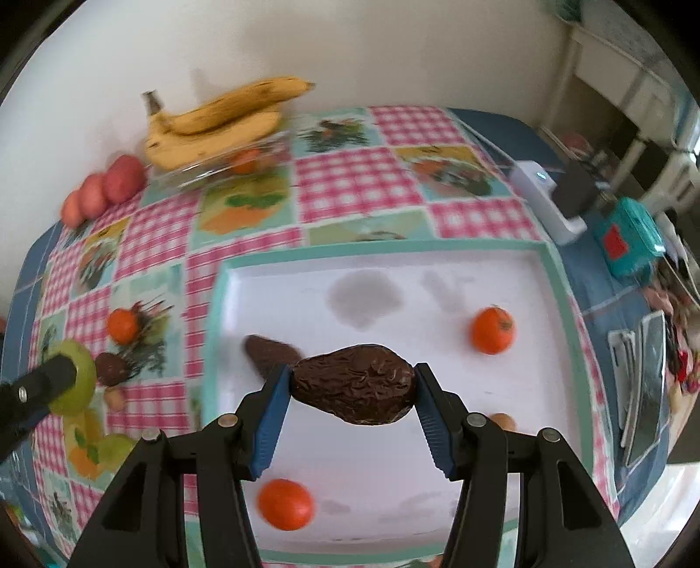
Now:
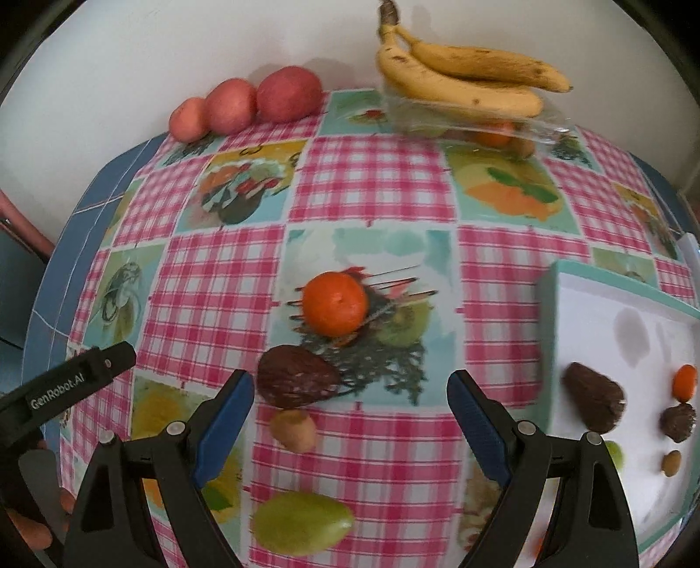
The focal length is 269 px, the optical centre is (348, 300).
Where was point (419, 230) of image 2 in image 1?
[166, 268]
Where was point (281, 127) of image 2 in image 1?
[122, 206]
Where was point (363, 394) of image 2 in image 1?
[140, 375]
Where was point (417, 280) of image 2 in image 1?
[164, 301]
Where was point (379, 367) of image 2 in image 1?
[146, 358]
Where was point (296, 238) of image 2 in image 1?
[116, 291]
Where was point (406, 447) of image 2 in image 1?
[160, 404]
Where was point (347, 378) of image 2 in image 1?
[134, 366]
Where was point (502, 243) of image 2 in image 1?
[213, 259]
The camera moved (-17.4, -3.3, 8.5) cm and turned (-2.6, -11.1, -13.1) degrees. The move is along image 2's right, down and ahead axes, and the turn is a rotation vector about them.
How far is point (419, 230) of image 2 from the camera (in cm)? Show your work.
Same point in image 1: (166, 268)
Lens distortion: too large to triangulate
Depth ≈ 17.4 cm
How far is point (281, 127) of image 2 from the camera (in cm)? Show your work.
Same point in image 1: (122, 206)
Lens distortion: too large to triangulate
Depth ≈ 25.9 cm
